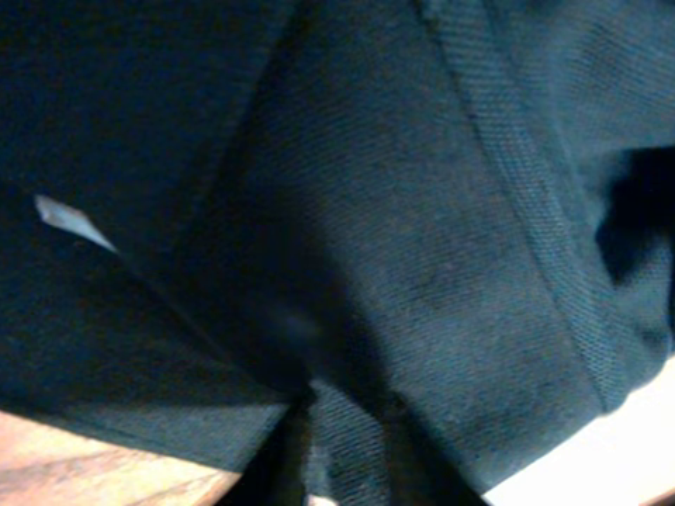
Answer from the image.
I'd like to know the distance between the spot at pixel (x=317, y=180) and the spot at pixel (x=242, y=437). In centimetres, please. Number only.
5.7
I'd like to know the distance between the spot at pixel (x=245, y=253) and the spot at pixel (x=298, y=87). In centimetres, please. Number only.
3.0
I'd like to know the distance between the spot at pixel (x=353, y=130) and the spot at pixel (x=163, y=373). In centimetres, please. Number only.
5.8
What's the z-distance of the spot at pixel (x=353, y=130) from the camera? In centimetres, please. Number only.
7.8
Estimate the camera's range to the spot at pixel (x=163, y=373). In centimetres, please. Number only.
8.8
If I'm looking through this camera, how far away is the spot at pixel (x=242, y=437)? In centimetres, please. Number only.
9.7
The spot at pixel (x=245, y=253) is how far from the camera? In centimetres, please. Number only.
8.3
